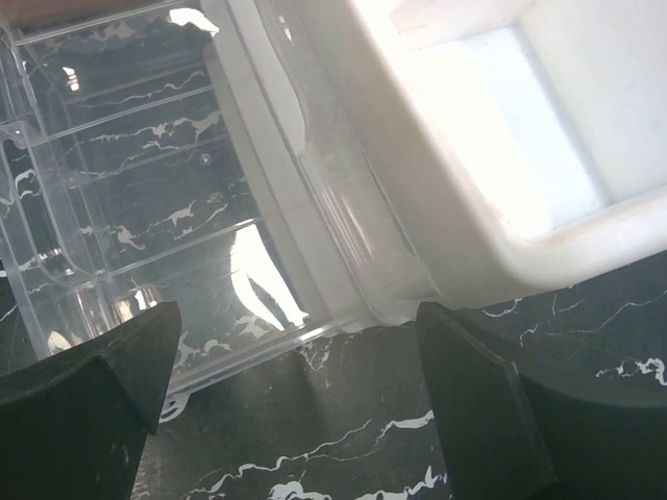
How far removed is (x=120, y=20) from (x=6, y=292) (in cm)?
21.1

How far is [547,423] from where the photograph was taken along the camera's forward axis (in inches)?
2.86

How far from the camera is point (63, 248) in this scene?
28.4 centimetres

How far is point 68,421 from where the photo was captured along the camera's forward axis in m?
0.076

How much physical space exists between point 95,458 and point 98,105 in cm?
29.3

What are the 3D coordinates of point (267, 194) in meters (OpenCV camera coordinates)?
(-0.048, -0.040, 0.321)

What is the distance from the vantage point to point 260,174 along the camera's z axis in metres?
0.323

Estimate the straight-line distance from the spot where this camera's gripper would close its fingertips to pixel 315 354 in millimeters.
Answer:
162

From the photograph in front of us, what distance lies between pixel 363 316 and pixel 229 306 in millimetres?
91

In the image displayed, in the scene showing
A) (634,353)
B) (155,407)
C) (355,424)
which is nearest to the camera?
(155,407)

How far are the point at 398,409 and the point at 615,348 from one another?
0.578ft

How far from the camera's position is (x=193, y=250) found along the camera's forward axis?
301 millimetres

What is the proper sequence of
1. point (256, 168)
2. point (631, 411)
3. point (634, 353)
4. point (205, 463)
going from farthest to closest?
point (634, 353), point (256, 168), point (205, 463), point (631, 411)

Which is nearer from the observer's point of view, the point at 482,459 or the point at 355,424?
the point at 482,459

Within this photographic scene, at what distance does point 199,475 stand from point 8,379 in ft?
0.745

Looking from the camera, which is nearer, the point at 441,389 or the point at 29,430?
the point at 29,430

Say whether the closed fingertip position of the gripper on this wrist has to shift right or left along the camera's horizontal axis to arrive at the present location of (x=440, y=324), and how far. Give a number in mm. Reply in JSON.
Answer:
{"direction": "right", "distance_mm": 41}

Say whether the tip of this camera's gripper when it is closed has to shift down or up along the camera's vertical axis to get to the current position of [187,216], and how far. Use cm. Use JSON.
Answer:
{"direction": "up", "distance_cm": 4.4}

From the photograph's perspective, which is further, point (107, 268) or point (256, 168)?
point (256, 168)

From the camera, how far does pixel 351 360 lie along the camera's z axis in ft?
1.008

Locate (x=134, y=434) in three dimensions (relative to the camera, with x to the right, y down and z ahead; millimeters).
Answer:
(-49, 46, 107)

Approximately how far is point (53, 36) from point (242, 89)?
135 mm

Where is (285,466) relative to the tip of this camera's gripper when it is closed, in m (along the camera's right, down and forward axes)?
(-0.019, 0.117, 0.135)

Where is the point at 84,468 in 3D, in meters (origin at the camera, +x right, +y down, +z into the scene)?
(-0.047, 0.042, 0.082)

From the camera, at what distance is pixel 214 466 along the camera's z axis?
27.4 centimetres

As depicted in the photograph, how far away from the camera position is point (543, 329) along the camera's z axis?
341 mm

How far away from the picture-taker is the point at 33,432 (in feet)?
0.216
